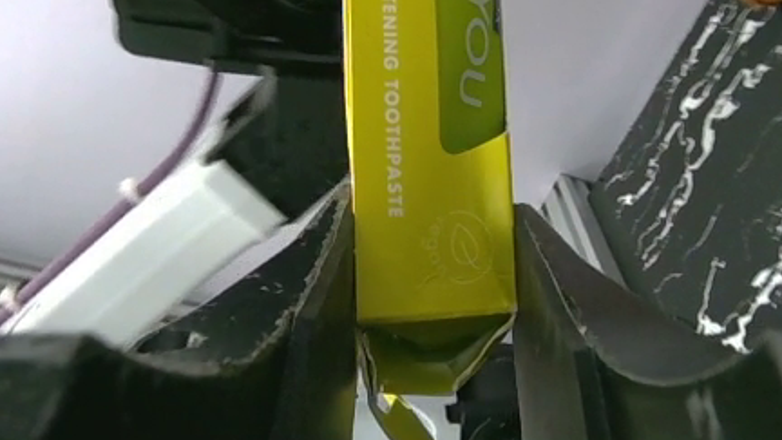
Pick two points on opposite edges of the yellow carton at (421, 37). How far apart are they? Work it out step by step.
Actual size ≈ 2.9 cm
Endpoints: (347, 39), (499, 35)
Size in pixels = √((499 - 347)² + (39 - 35)²) = 152 px
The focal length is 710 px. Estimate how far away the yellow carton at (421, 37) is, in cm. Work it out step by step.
Depth = focal length × actual size / size in pixels = 710 × 2.9 / 152 = 13.5 cm
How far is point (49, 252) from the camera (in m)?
0.75
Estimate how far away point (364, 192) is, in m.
0.13
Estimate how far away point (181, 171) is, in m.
0.36
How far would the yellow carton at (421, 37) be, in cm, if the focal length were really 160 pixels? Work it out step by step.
Depth = focal length × actual size / size in pixels = 160 × 2.9 / 152 = 3.1 cm
